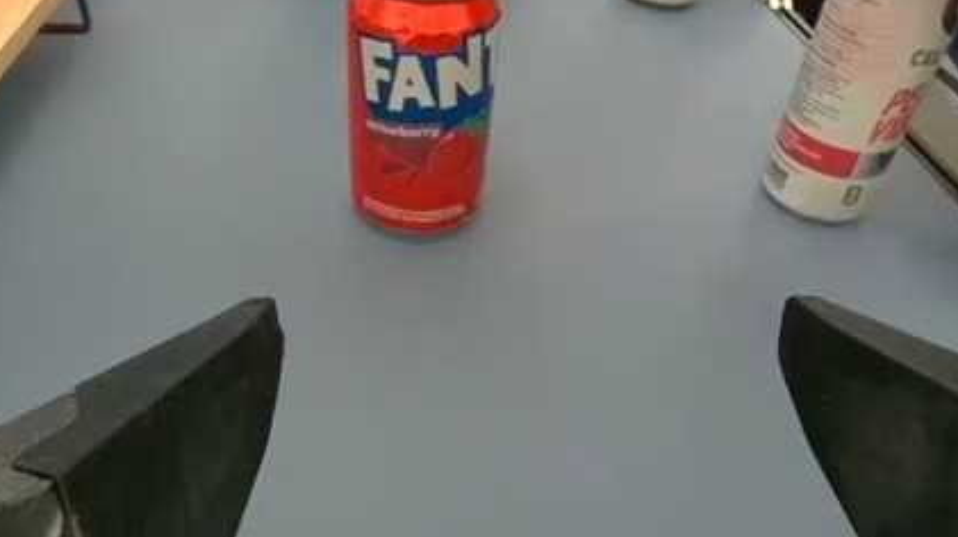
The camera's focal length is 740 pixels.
To be in line with the red Fanta can @ 424,89, the fingertips should slide 2.8 cm to the left.
